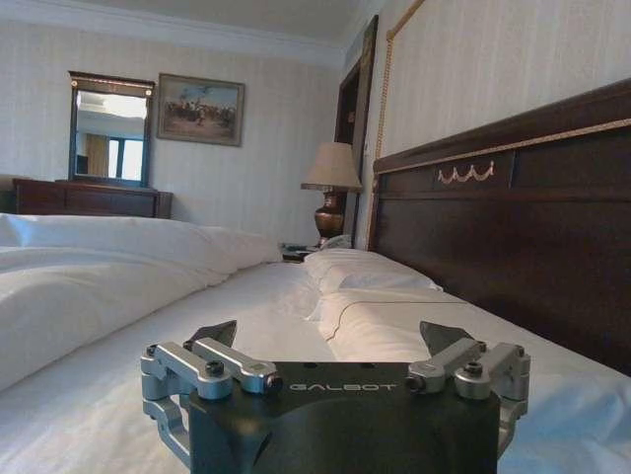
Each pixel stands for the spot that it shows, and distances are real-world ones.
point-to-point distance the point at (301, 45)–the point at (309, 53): 0.11 m
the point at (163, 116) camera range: 3.67 m
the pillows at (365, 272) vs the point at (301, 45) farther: the point at (301, 45)
